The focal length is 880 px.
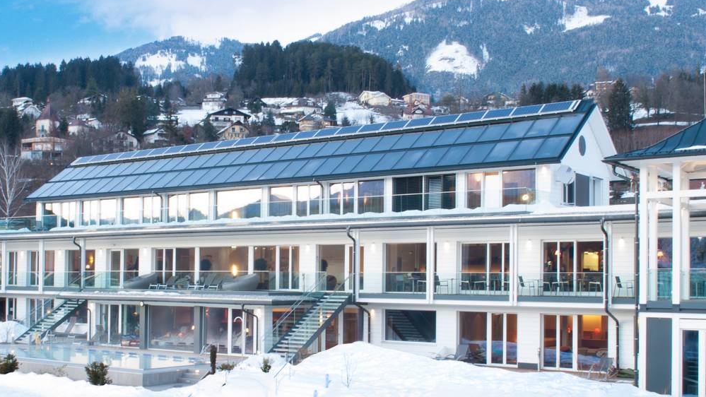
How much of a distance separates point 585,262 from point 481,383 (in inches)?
301

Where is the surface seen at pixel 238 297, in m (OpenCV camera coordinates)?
(-3.80, 3.30, 28.94)

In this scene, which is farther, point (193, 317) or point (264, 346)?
point (193, 317)

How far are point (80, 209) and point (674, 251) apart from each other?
28355 mm

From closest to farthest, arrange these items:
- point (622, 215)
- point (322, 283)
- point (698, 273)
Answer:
point (698, 273)
point (622, 215)
point (322, 283)

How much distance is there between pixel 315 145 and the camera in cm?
3713

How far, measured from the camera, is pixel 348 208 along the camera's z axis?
109ft

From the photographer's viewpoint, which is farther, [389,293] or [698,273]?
[389,293]

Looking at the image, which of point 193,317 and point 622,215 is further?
point 193,317

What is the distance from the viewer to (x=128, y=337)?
107 ft

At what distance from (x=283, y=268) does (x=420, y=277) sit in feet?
19.4

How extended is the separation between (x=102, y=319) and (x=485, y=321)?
15.3 metres

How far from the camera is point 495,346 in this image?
1077 inches

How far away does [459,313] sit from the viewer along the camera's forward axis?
28.2 meters

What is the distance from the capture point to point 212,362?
2478 centimetres

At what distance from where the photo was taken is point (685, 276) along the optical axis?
20935 mm

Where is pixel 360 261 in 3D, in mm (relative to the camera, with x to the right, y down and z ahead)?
(231, 2181, 30670)

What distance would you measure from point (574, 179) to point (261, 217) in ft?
38.3

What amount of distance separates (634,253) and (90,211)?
25.1m

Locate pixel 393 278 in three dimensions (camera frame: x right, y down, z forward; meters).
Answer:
(1.31, 2.65, 29.11)

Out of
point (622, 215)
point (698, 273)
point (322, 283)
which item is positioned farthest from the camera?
point (322, 283)

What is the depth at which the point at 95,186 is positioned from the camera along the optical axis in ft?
134

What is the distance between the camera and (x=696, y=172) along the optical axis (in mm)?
23543
